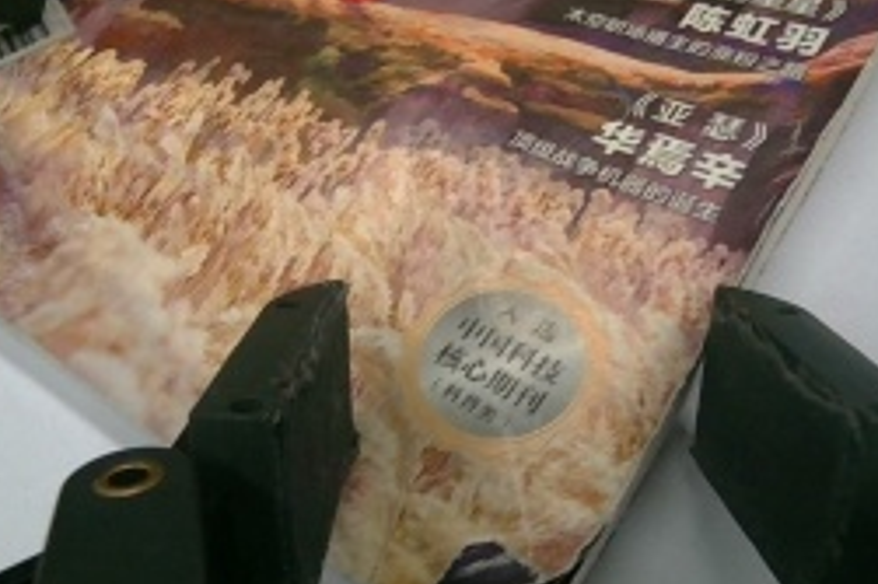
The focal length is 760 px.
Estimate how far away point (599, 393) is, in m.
0.09
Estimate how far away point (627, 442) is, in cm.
8.9
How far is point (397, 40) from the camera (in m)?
0.15
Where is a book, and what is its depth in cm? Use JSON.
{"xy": [484, 106], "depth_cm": 12.6}
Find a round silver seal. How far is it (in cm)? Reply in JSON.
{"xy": [505, 351], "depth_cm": 9.6}
